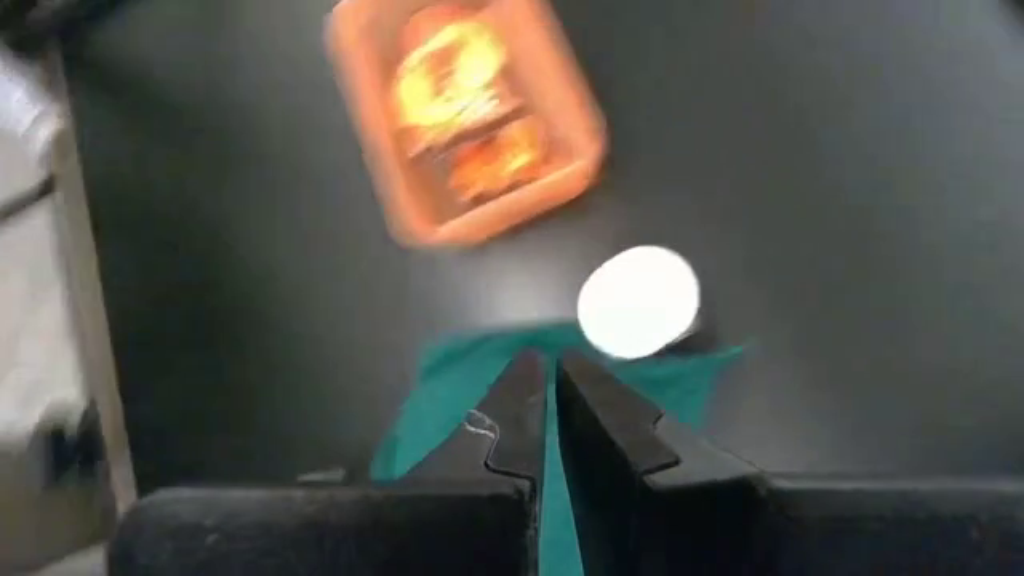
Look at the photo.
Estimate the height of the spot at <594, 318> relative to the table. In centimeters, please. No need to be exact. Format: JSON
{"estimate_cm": 11}
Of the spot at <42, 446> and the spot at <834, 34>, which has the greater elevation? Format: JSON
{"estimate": "spot at <42, 446>"}
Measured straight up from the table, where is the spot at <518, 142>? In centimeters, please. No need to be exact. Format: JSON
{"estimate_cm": 3}
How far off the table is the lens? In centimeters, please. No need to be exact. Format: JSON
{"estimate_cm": 34}
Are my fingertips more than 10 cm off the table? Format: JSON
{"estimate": true}
